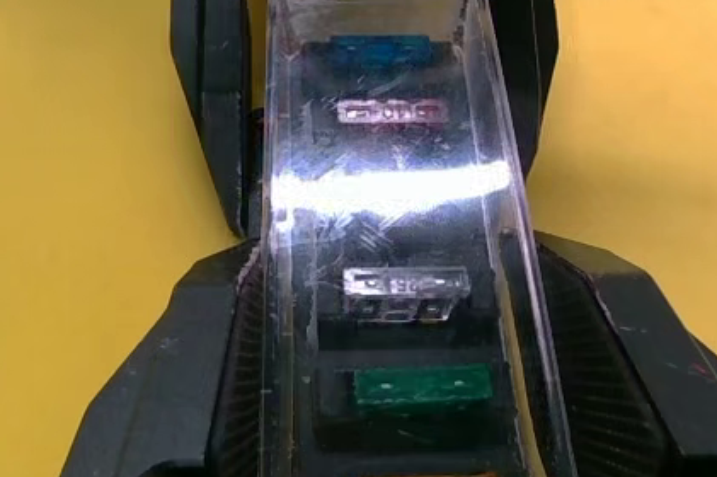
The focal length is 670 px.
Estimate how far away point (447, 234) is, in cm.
9.5
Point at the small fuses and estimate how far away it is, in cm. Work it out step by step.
Pixel: (424, 387)
Endpoints: (355, 390), (491, 385)
Apparent size = √((491 - 355)² + (390 - 385)²) = 136 px
Physical size ≈ 1.7 cm
Distance = focal length × physical size / apparent size = 670 × 1.7 / 136 = 8.4 cm
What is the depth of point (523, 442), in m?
0.080
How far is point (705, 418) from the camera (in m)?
0.060
